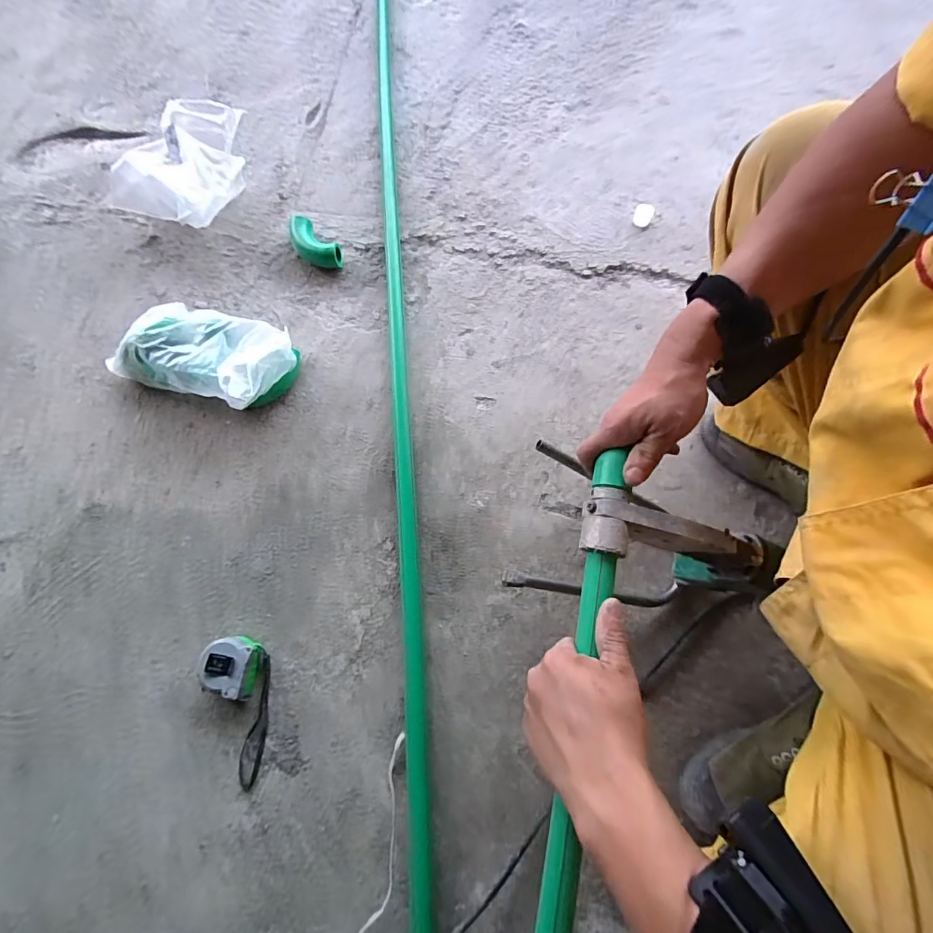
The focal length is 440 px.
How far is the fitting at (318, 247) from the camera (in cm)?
71.7
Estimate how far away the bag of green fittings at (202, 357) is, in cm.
64.0
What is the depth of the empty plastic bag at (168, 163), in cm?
73.1
